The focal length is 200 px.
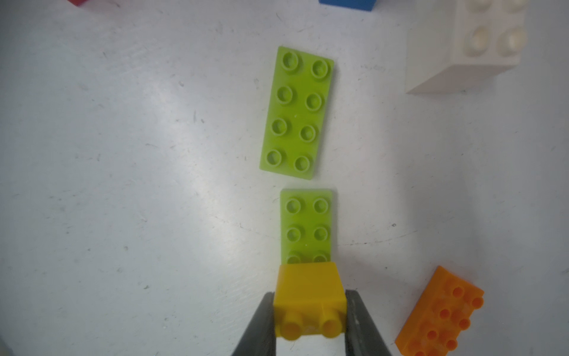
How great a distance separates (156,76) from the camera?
112mm

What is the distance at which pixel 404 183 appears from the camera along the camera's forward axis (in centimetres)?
13.0

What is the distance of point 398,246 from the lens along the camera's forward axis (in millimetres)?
136

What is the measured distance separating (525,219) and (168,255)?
0.796 ft

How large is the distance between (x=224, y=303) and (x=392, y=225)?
0.402ft

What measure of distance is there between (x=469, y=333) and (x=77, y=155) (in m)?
0.29

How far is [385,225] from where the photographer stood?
0.13 metres

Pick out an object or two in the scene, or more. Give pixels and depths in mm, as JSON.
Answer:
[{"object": "orange brick", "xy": [440, 314], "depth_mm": 133}]

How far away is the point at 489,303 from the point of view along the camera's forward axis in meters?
0.15

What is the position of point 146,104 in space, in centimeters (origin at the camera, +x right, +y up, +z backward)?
(-8.2, 4.1, -11.4)

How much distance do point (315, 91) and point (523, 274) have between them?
0.19 m

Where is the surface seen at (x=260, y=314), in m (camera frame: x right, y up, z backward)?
(-0.012, -0.049, -0.078)

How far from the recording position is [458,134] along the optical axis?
0.417 ft

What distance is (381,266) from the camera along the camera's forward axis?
137 mm

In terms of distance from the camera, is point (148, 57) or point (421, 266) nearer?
point (148, 57)

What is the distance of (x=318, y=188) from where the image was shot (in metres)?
0.13
